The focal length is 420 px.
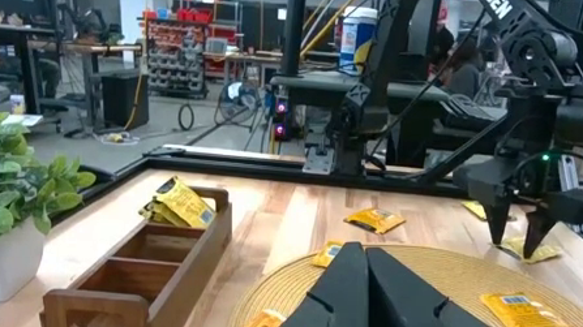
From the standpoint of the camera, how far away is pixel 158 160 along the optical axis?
80.1cm

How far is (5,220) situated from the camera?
380 millimetres

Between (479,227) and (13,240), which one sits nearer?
(13,240)

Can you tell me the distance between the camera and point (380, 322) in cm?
8.0

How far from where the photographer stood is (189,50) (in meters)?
4.48

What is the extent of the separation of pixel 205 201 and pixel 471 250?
1.197 feet

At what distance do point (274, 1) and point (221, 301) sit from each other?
4.12 metres

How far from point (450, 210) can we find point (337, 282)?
0.65 m

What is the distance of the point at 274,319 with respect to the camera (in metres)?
0.36

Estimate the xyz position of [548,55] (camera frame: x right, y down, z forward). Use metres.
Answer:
(0.288, -0.122, 0.454)

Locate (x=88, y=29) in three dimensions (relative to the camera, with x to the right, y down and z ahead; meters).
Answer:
(-1.768, -1.168, 3.940)

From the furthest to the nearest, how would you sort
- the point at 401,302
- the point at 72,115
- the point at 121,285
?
the point at 72,115
the point at 121,285
the point at 401,302

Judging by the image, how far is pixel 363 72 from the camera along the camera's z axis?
2.330 feet

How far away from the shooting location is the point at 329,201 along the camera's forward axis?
0.69 m

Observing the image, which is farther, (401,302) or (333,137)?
(333,137)

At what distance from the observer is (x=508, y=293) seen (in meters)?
0.45

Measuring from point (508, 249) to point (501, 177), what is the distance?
13.7 centimetres

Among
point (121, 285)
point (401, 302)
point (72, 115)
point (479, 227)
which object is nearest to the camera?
point (401, 302)

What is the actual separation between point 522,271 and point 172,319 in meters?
0.42

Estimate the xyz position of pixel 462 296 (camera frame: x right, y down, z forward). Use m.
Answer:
(0.187, 0.146, 0.439)

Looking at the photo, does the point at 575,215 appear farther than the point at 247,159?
No

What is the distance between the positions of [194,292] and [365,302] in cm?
37.5

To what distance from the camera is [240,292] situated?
0.45 metres
